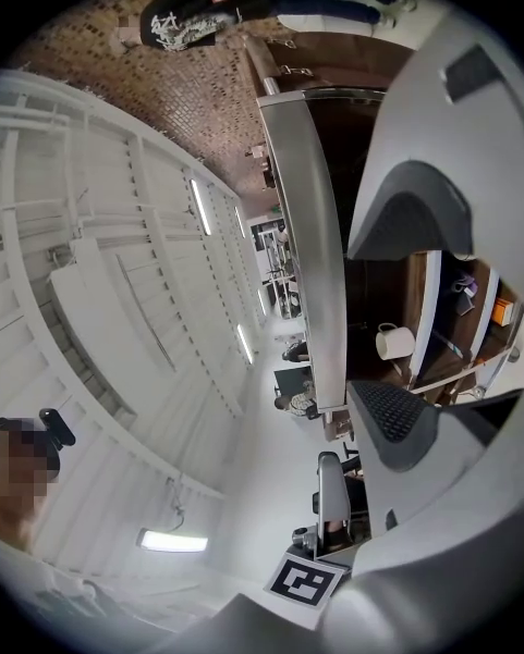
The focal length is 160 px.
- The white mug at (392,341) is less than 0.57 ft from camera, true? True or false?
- false
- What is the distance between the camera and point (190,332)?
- roughly 8.9 ft
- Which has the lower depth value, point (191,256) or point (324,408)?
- point (324,408)
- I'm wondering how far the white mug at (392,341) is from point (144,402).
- roughly 6.3 ft
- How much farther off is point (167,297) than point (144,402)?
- roughly 3.2 ft
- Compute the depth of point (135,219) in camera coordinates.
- roughly 5.7 ft
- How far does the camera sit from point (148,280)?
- roughly 6.5 ft
